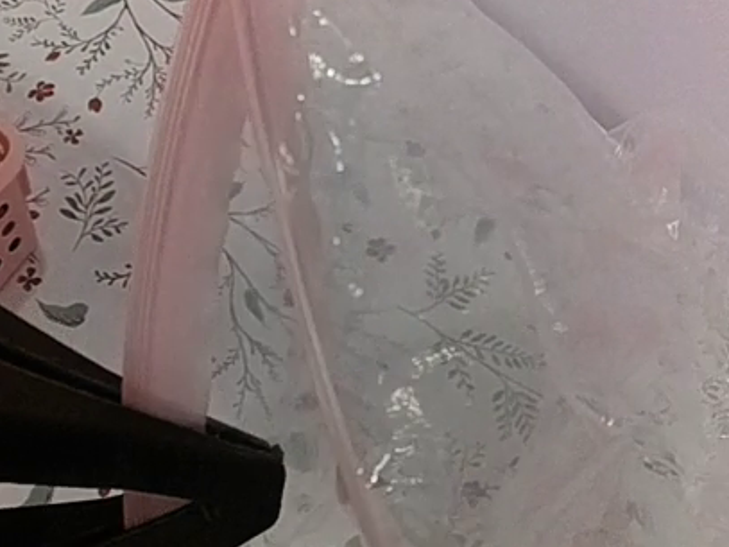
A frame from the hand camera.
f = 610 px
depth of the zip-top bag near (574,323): 34 cm
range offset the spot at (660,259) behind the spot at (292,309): 6 cm
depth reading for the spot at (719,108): 39 cm
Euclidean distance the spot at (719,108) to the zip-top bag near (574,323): 22 cm
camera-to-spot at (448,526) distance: 28 cm
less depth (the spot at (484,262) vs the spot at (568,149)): the spot at (484,262)
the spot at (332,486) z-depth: 28 cm
